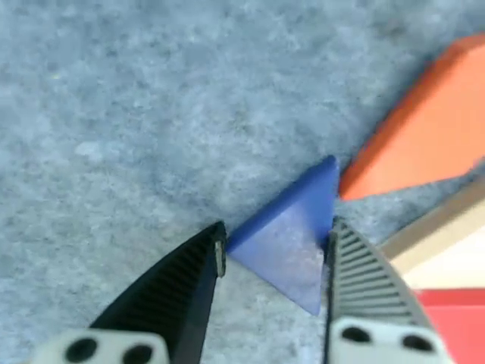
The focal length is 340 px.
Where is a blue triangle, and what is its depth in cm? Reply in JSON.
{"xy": [280, 243], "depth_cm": 10.7}
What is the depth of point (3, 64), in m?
0.09
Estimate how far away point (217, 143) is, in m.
0.10
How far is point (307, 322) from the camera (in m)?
0.14
